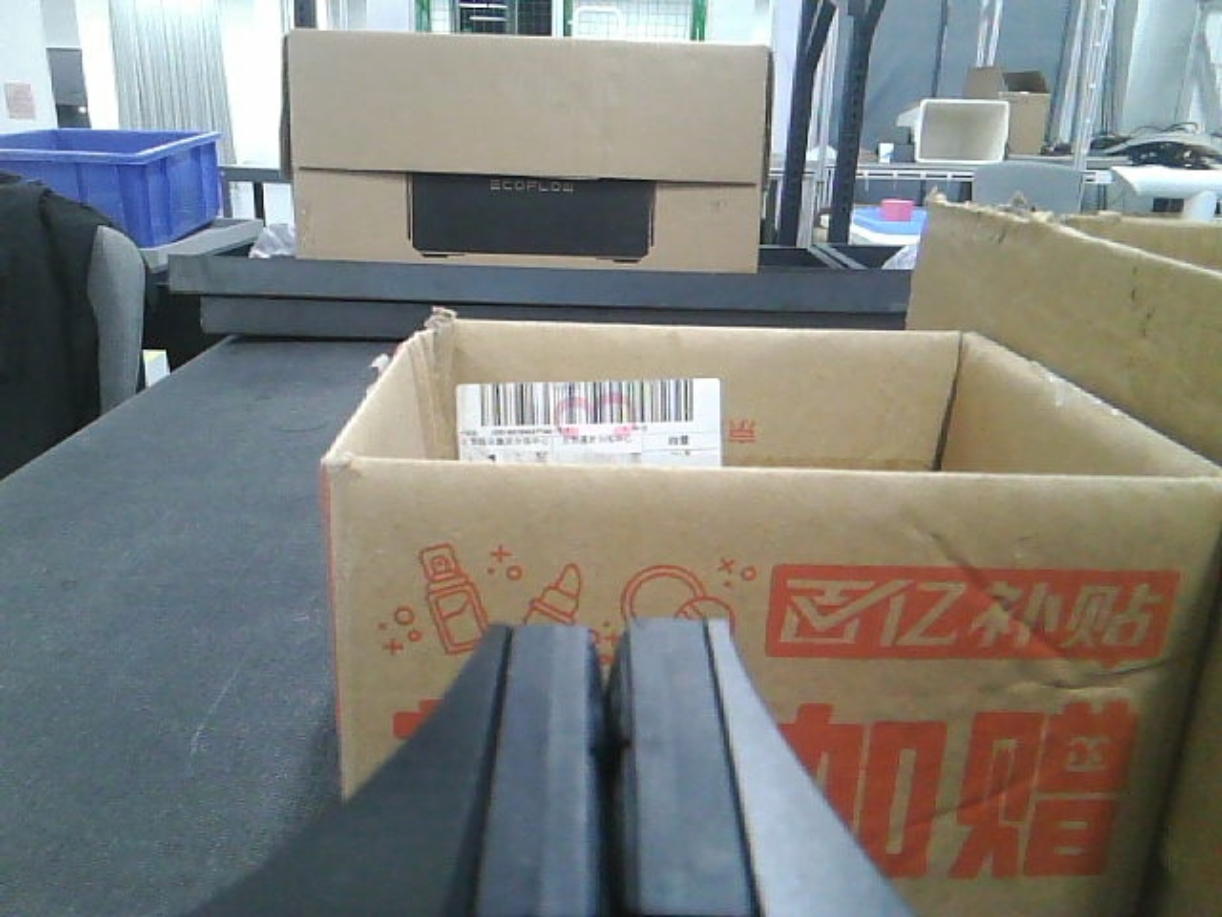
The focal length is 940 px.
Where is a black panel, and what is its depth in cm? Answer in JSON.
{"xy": [531, 220], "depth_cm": 93.9}
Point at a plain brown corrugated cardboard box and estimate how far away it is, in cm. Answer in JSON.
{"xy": [1070, 308], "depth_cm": 33.2}
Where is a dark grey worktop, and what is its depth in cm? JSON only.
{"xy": [174, 575], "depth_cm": 48.9}
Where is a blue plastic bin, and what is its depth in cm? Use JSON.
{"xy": [115, 172], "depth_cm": 143.8}
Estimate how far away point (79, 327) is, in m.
1.082
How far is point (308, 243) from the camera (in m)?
0.938
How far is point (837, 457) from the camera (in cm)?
39.9
